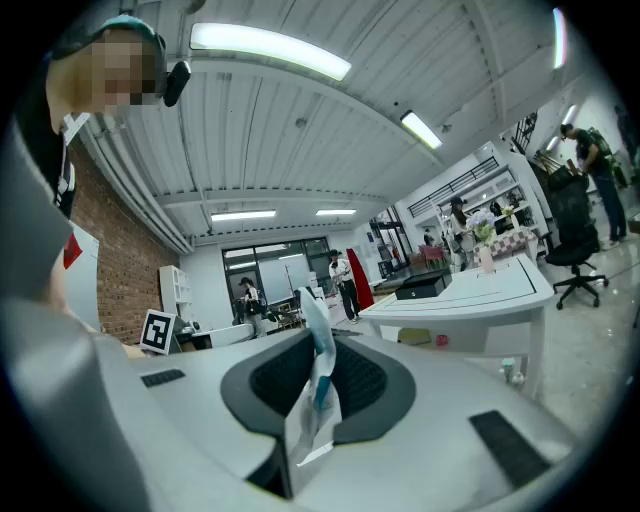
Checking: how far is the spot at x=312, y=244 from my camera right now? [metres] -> 5.410 m.
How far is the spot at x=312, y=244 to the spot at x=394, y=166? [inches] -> 140.1 in.
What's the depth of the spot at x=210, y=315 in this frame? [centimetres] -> 327.7 cm.
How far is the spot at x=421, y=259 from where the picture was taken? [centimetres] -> 615.9 cm.
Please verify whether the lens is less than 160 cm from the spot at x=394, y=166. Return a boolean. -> False
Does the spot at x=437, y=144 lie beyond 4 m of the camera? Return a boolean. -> False
